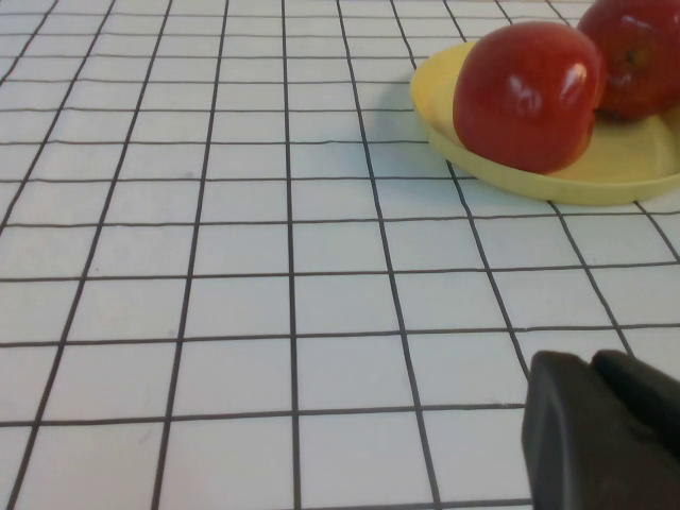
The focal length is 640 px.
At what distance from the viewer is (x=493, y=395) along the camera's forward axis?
25.4cm

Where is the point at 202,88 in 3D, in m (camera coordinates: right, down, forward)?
(-0.091, -0.120, 0.441)

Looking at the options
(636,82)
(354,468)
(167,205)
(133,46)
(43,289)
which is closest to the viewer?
(354,468)

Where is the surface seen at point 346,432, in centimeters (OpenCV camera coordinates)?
(0.4, 6.3, 24.0)

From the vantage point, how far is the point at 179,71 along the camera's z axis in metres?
0.460

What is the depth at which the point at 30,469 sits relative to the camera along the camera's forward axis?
0.746ft

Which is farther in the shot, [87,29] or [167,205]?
[87,29]

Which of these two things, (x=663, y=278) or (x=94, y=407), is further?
(x=663, y=278)

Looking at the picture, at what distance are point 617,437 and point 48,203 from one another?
32.9 centimetres

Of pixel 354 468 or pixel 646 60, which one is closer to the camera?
pixel 354 468

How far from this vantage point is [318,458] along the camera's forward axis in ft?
0.762

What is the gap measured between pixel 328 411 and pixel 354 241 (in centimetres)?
10.3

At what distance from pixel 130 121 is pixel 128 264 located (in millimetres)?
137

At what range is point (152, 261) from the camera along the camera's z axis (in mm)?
309

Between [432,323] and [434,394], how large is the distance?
38mm

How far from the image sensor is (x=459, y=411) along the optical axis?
0.814 ft

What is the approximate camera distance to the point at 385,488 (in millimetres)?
224

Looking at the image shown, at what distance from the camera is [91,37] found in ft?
1.639

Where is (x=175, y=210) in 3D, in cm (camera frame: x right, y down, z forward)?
(-8.4, -2.8, 33.9)

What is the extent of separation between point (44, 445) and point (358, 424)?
0.376 feet

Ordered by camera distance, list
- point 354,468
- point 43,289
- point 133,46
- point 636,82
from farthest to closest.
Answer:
point 133,46, point 636,82, point 43,289, point 354,468

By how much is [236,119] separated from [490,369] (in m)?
0.237

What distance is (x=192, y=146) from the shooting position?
38.7cm
